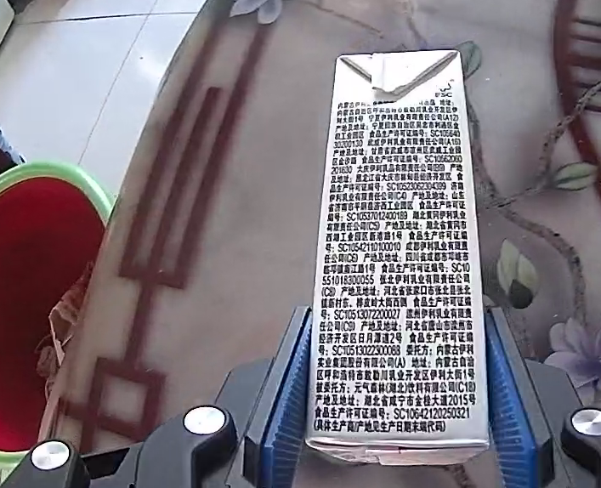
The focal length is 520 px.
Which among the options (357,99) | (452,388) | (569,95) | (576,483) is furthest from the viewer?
(569,95)

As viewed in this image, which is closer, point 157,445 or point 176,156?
point 157,445

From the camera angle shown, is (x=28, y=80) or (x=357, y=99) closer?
(x=357, y=99)

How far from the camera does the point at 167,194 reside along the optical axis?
282 mm

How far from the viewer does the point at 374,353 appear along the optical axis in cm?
10.7

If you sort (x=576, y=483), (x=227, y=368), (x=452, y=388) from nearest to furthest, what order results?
(x=576, y=483) → (x=452, y=388) → (x=227, y=368)

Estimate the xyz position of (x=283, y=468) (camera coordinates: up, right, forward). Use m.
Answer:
(-0.038, -0.004, 0.084)

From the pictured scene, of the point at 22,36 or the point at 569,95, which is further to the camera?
the point at 22,36

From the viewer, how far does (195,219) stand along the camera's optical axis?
0.274 meters

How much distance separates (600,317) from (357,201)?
0.167 metres

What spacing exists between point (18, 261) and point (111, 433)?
317mm

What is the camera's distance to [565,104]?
0.264m

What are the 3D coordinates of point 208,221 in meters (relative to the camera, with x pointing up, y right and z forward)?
(0.011, -0.048, 0.272)

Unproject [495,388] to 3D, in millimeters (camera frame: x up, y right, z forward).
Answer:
(-30, 37, 96)

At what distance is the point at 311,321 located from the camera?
116 millimetres

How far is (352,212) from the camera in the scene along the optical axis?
0.402 feet

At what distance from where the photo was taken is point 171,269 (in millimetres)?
265

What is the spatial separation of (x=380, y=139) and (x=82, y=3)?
1.757m

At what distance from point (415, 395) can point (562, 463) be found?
37 mm

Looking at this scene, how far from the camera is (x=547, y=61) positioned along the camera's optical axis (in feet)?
0.909

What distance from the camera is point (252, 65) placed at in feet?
1.008

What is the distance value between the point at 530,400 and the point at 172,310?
0.669 feet

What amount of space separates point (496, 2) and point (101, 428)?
0.345 metres
